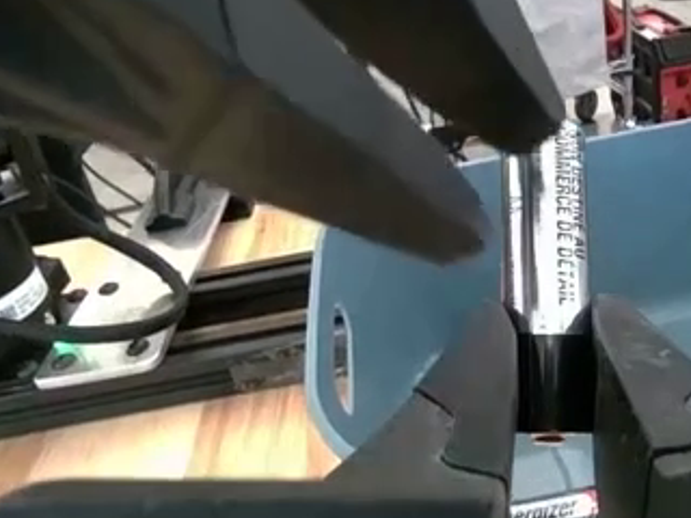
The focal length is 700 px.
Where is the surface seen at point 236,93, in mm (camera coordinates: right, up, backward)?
(-11, 17, -72)

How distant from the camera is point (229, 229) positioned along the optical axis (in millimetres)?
434

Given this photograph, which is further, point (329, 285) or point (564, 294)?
point (329, 285)

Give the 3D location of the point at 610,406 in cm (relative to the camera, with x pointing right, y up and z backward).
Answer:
(2.9, -1.6, -7.5)

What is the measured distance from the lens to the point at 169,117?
7.7cm

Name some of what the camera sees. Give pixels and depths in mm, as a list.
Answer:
- dark battery [543, 247]: 105 mm

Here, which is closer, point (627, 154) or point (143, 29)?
point (143, 29)

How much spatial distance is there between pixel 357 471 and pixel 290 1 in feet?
0.152

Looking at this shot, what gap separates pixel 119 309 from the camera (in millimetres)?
336

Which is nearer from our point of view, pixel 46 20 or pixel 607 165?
pixel 46 20

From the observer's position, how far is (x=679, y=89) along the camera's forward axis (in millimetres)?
1999

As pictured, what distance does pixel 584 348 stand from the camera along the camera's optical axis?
8.3 cm

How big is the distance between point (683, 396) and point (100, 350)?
0.278 metres

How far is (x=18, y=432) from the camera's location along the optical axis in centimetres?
31.3

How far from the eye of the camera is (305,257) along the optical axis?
0.345 meters

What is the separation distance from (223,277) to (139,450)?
0.300 ft

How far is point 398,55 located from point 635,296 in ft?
0.682

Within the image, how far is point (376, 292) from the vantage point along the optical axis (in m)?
0.254
